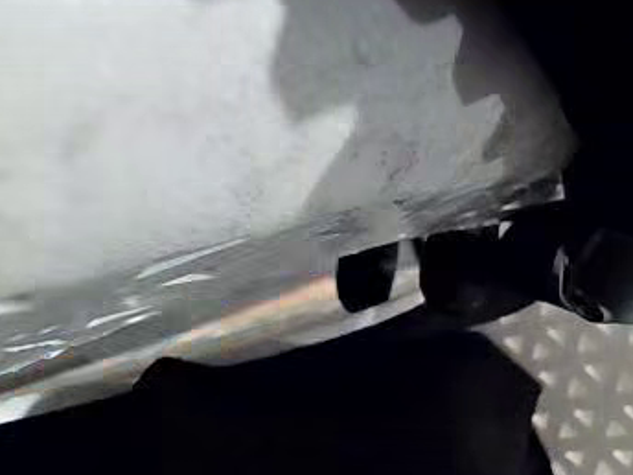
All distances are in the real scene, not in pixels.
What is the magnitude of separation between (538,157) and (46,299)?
6.2 cm

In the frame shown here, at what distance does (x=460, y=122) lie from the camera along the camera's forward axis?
6.5 centimetres

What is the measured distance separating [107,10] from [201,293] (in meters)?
0.06

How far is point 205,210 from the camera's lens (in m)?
0.06

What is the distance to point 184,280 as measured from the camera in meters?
0.08

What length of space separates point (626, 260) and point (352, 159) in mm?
48

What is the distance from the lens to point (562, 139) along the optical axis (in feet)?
0.24

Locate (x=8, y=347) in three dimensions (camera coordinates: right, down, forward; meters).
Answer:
(-0.040, 0.014, 0.076)

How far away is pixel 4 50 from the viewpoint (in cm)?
4.0

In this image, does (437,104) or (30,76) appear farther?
(437,104)

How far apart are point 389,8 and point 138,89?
0.086ft

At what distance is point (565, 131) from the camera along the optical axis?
0.07 m

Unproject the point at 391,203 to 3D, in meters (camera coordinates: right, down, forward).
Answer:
(0.010, -0.004, 0.070)

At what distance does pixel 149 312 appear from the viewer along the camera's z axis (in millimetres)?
96

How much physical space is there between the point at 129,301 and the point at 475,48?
0.183 feet

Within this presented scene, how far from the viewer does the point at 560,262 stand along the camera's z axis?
0.10 metres

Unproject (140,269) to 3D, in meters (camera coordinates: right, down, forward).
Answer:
(-0.018, 0.003, 0.060)

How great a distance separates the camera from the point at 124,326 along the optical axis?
100 mm
